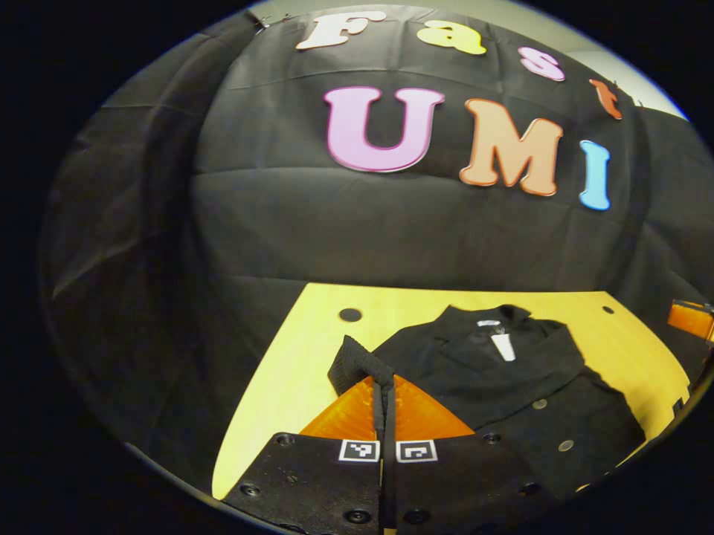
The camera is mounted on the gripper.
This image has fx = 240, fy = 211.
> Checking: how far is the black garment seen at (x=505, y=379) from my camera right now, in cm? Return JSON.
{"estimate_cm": 28.3}
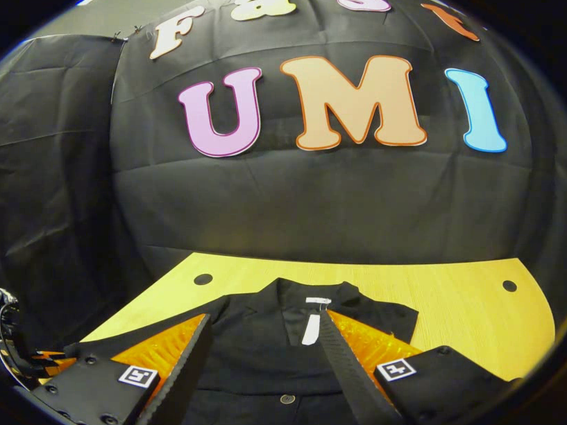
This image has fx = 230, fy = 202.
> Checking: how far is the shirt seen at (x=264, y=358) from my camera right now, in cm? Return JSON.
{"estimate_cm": 30.0}
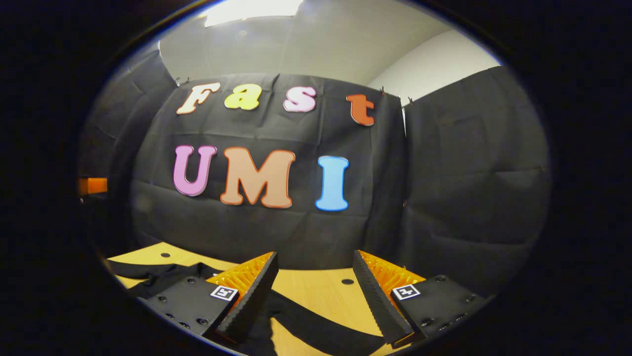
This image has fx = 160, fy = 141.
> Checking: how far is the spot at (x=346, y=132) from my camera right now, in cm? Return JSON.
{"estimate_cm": 83.4}
